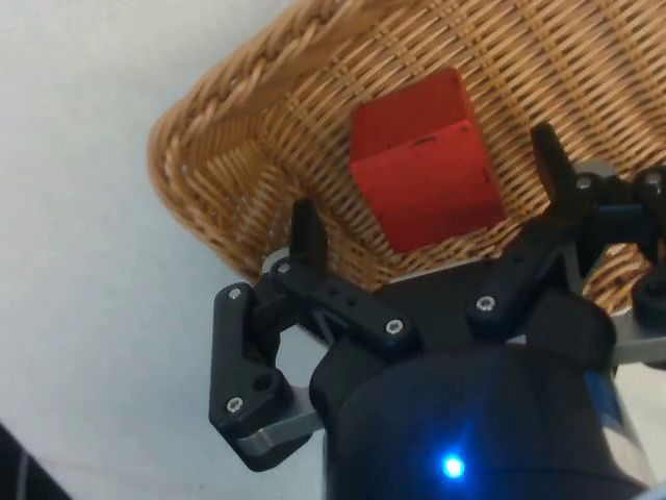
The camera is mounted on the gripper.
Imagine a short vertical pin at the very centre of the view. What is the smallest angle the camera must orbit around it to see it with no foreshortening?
About 51°
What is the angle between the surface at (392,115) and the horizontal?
About 88°
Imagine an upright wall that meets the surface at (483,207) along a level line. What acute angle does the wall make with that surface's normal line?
About 7°
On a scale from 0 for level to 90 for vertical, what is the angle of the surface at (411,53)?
About 2°
